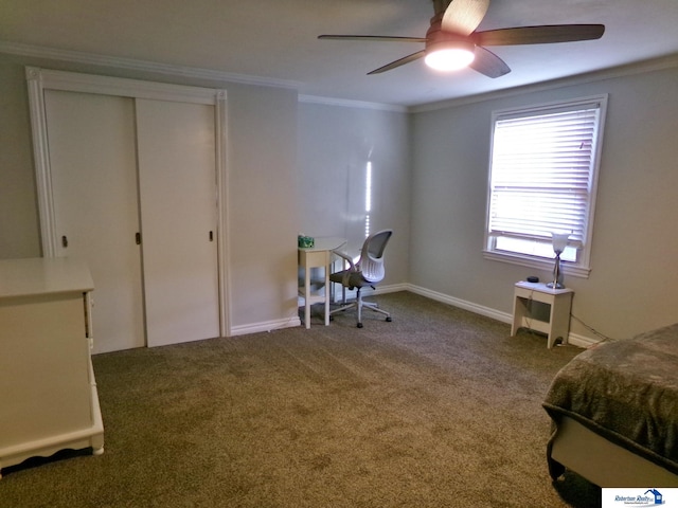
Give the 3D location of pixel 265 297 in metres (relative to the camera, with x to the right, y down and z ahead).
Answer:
(-0.72, 0.43, 4.24)

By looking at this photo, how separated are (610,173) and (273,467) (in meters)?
3.43

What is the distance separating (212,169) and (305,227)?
1411mm

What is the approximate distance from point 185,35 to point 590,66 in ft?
9.91

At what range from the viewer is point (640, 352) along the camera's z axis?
2.05 m

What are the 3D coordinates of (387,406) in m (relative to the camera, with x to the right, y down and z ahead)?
(0.31, 0.99, 2.82)

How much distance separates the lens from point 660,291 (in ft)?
11.1

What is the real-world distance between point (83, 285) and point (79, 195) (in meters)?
1.59

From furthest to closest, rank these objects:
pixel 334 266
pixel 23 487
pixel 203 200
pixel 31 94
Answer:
pixel 334 266, pixel 203 200, pixel 31 94, pixel 23 487

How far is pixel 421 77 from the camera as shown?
12.5 ft

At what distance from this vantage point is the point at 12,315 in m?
2.04

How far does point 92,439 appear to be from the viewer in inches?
89.8

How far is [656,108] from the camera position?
131 inches

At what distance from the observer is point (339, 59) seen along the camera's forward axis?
3.28 meters

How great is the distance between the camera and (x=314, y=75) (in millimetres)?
3775

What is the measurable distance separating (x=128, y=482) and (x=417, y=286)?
13.9 ft

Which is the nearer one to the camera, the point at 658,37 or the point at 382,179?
the point at 658,37

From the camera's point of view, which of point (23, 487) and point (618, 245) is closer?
point (23, 487)

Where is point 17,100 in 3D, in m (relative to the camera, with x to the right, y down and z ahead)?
(-2.31, -1.11, 3.12)

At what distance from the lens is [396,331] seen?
4266mm

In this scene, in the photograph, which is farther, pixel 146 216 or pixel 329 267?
pixel 329 267

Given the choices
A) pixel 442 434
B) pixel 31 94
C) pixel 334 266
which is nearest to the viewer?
pixel 442 434

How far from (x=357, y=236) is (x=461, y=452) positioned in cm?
330
